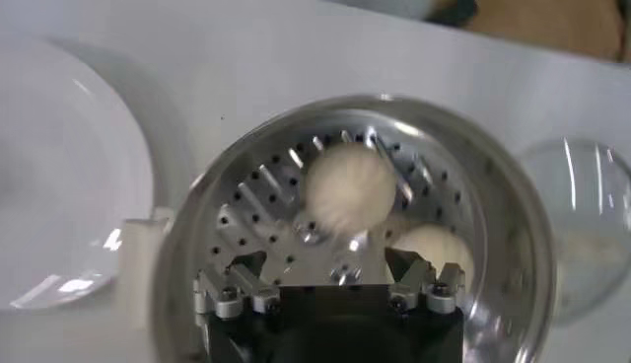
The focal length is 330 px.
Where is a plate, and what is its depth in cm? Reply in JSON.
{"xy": [77, 177], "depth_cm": 39.5}
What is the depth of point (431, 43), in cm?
42.2
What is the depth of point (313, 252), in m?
0.296
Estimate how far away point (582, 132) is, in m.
0.474
